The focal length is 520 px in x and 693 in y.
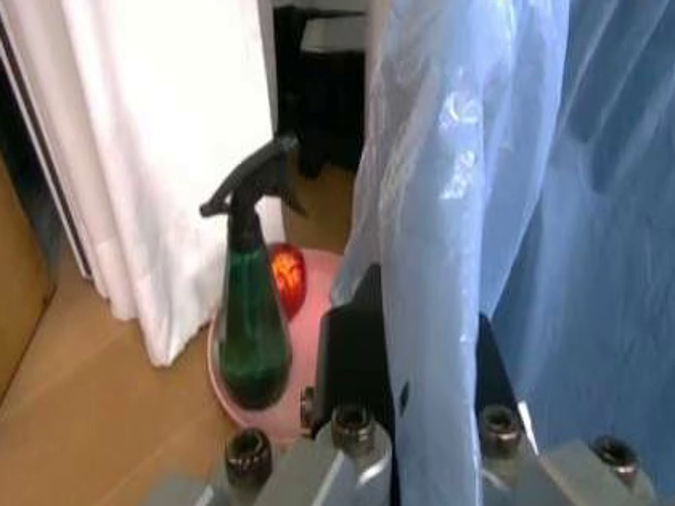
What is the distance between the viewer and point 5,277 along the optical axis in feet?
1.865

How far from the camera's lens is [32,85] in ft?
1.635

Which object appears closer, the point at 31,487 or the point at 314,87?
the point at 31,487

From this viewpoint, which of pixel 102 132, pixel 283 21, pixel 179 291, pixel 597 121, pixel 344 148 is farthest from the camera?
pixel 283 21

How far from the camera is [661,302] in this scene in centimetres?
20.2

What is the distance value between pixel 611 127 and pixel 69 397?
0.575 metres

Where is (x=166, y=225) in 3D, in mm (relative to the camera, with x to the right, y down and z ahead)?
(-172, -20, 534)

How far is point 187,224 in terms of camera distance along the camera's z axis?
0.552 m

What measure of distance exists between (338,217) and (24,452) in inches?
16.81

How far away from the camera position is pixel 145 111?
0.482 meters

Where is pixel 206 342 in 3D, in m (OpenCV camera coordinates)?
(-0.154, 0.080, 0.617)

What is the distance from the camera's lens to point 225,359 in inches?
21.22

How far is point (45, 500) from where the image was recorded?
51.3 cm

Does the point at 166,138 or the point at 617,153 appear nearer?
the point at 617,153

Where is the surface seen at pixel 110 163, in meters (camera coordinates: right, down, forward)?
(-0.197, -0.058, 0.463)

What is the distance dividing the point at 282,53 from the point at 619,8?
728 mm

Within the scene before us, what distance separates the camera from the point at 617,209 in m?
0.200

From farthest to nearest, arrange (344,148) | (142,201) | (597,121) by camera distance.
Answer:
(344,148)
(142,201)
(597,121)

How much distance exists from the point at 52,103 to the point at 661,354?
0.500 m

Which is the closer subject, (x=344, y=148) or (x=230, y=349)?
(x=230, y=349)

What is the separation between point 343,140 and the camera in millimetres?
799

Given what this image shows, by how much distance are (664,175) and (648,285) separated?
0.033m

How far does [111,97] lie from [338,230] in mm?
343
